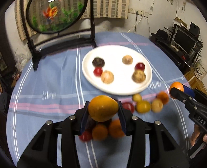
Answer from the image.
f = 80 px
Which of the spot at pixel 45,72 and the spot at pixel 131,126 is the camera farther from? the spot at pixel 45,72
Tell me how far into the scene the spot at pixel 49,44 sits, measured from the camera. A rough figure will do. 43 cm
Find out if the spot at pixel 81,120 is farther than 20 cm from the camera
(yes/no) no
From the spot at pixel 81,120, how far is the spot at pixel 45,72? A rough figure will do. 32 cm
Judge whether the spot at pixel 75,22 lies more than 16 cm away from the camera. (yes/no) yes
Which is farther away in this picture, the spot at pixel 60,114 or the spot at pixel 154,65? the spot at pixel 154,65
